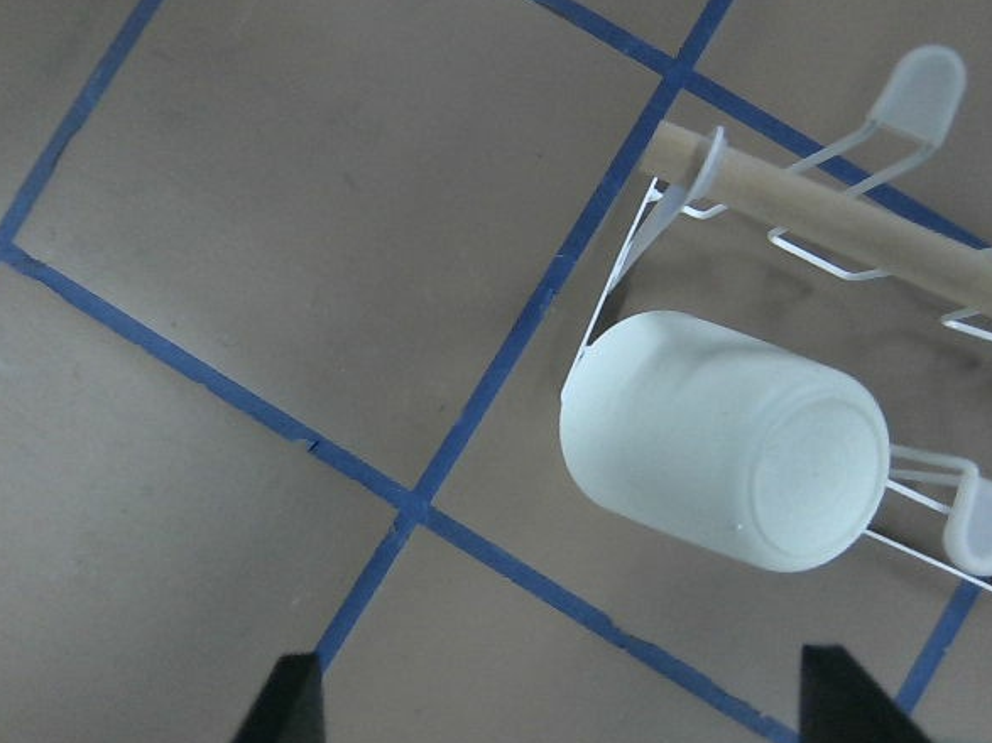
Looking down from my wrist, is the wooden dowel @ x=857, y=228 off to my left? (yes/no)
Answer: No
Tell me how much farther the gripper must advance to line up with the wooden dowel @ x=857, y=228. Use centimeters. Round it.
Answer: Approx. 5cm
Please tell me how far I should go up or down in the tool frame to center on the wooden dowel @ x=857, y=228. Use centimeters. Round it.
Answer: Up 9cm
